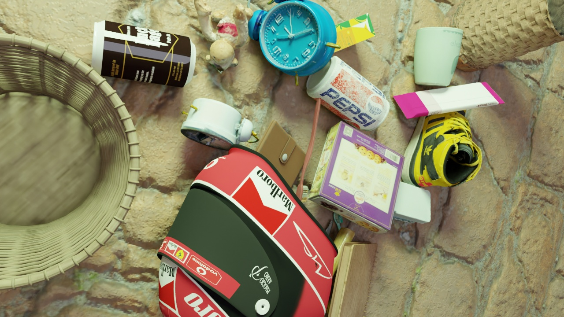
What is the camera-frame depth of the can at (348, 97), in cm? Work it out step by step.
Edges: (312, 74), (379, 125)
Actual span parallel to the image plane ≈ 14.6 cm
Apparent span = √((379 − 312)² + (125 − 74)²) = 84 px
Focal length ≈ 400 px
Distance = focal length × actual span ÷ apparent span = 400 × 14.6 ÷ 84 = 69.5 cm
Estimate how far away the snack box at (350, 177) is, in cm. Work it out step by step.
Edges: (320, 158), (396, 196)
Actual span parallel to the image plane ≈ 14.6 cm
Apparent span = √((396 − 320)² + (196 − 158)²) = 85 px
Distance = focal length × actual span ÷ apparent span = 400 × 14.6 ÷ 85 = 68.7 cm
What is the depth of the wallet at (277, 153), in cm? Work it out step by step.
Edges: (273, 120), (291, 186)
Actual span parallel to the image plane ≈ 10.9 cm
Apparent span = √((291 − 273)² + (186 − 120)²) = 68 px
Distance = focal length × actual span ÷ apparent span = 400 × 10.9 ÷ 68 = 64.1 cm
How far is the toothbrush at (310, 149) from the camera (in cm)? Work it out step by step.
Edges: (319, 98), (298, 198)
Actual span parallel to the image plane ≈ 17.1 cm
Apparent span = √((319 − 298)² + (198 − 98)²) = 102 px
Distance = focal length × actual span ÷ apparent span = 400 × 17.1 ÷ 102 = 67.1 cm
